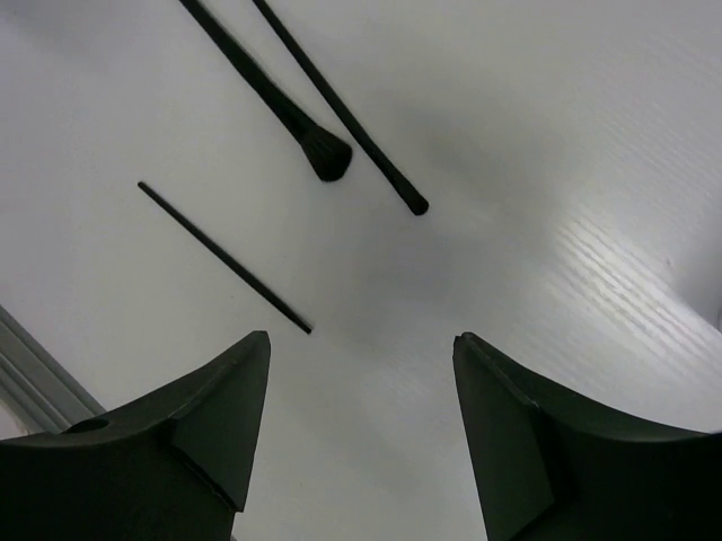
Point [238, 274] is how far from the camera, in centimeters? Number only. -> 29.8
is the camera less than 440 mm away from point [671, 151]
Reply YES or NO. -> YES.
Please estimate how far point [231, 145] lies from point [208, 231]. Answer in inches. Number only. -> 2.4
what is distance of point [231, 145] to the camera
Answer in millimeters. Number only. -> 286
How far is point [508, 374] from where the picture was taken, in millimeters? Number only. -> 101
